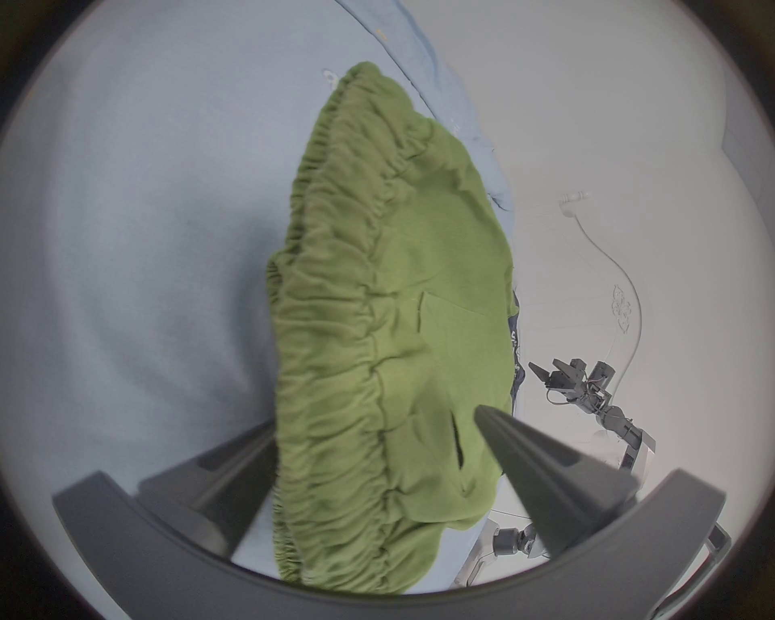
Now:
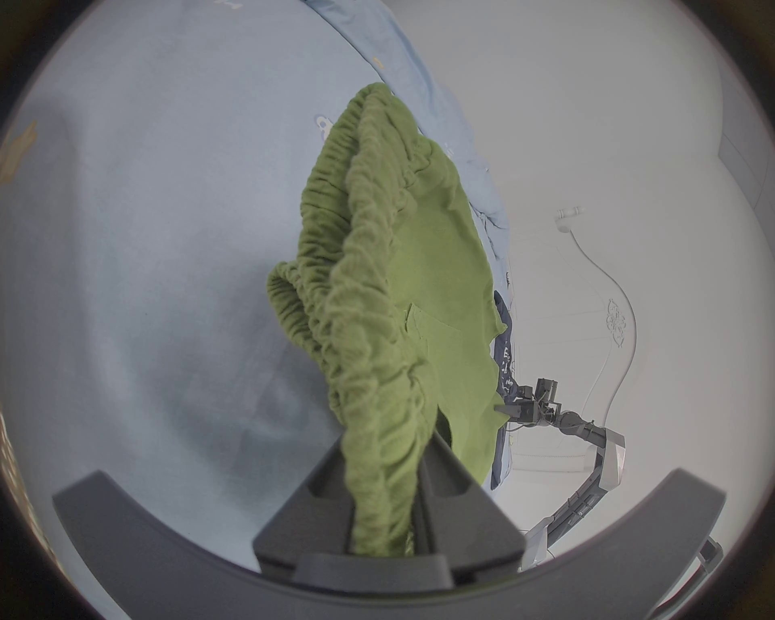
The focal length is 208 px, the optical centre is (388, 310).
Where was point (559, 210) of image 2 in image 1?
[564, 195]
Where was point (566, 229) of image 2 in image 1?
[571, 214]
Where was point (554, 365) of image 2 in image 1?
[558, 350]
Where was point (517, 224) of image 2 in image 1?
[521, 208]
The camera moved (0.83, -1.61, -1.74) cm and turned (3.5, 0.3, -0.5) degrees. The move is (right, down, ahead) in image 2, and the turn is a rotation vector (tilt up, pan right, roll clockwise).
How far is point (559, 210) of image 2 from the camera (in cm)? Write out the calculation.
In image 1: (564, 195)
Lens distortion: too large to triangulate
Depth by eye ≈ 99.3 cm
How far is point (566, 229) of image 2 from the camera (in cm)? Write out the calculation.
In image 1: (571, 214)
Lens distortion: too large to triangulate
Depth by eye ≈ 93.5 cm
